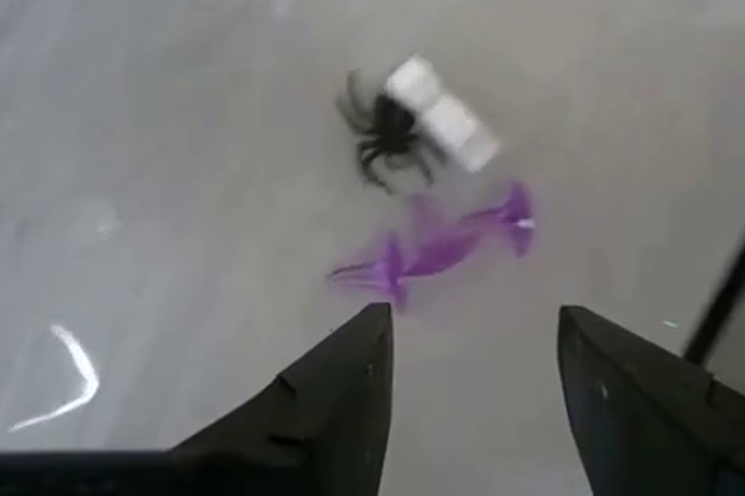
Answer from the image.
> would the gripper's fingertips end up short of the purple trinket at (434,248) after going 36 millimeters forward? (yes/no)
Yes
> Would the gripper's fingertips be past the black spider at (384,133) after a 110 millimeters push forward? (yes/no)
Yes
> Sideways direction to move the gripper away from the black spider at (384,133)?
right
